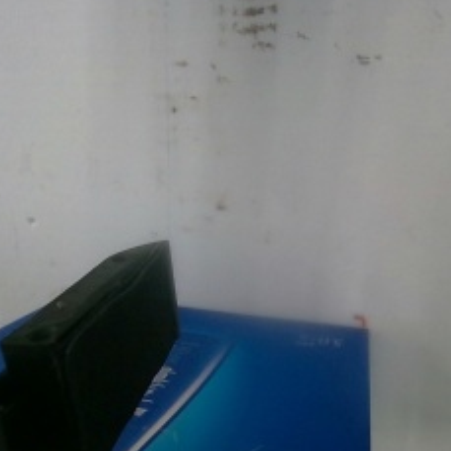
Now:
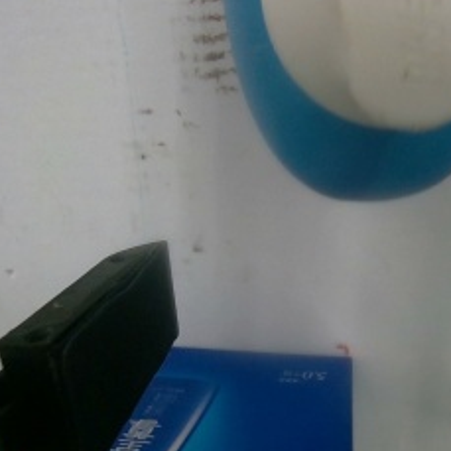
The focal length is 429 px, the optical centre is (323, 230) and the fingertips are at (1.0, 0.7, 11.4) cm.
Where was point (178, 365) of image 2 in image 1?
[194, 323]
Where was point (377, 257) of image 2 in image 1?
[401, 226]
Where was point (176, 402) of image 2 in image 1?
[190, 354]
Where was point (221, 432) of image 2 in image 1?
[233, 388]
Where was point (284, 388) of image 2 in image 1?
[299, 355]
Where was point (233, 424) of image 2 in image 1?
[248, 378]
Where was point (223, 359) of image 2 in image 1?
[238, 321]
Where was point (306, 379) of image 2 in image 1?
[322, 344]
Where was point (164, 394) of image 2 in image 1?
[179, 346]
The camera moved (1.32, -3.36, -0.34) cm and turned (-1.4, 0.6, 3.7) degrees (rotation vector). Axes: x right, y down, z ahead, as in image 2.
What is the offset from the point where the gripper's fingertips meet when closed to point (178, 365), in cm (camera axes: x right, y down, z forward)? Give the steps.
Same point in image 1: (194, 323)
Lens distortion: small
With the camera's turn undone = (194, 323) rotated by (1.4, -0.6, -3.7) degrees = (196, 321)
Parallax in y = 321 − 365 = -44 px
Pixels from centre = 321 − 230 = 91 px
Depth = (focal length × move down − pixels from centre × move ahead) / parallax = (429 × (-3.36) − 91 × (-0.34)) / (-44) = (-1441.44 − (-30.94)) / (-44) = -1410.5 / (-44) = 32.1 cm
Right of the camera = (x − centre x) × depth / focal length = (178 − 323) × 32.1 / 429 = -10.8 cm
Down from the camera = (y − centre y) × depth / focal length = (365 − 230) × 32.1 / 429 = 10.1 cm
Offset = (right, down, depth) − fingertips = (-10.8, 10.1, 32.1) − (1.0, 0.7, 11.4) = (-11.8, 9.4, 20.7) cm
Is that point where the fingertips would close? no
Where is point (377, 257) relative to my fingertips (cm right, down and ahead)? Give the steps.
Same point in image 1: (401, 226)
Lens distortion: small
With the camera's turn undone = (401, 226) rotated by (1.4, -0.6, -3.7) degrees = (396, 211)
Parallax in y = 211 − 257 = -46 px
Pixels from centre = 211 − 230 = -19 px
Depth = (focal length × move down − pixels from centre × move ahead) / parallax = (429 × (-3.36) − (-19) × (-0.34)) / (-46) = (-1441.44 − 6.46) / (-46) = -1447.9 / (-46) = 31.5 cm
Right of the camera = (x − centre x) × depth / focal length = (377 − 323) × 31.5 / 429 = 4.0 cm
Down from the camera = (y − centre y) × depth / focal length = (257 − 230) × 31.5 / 429 = 2.0 cm
Offset = (right, down, depth) − fingertips = (4.0, 2.0, 31.5) − (1.0, 0.7, 11.4) = (3.0, 1.3, 20.1) cm
Is that point where the fingertips would close? no
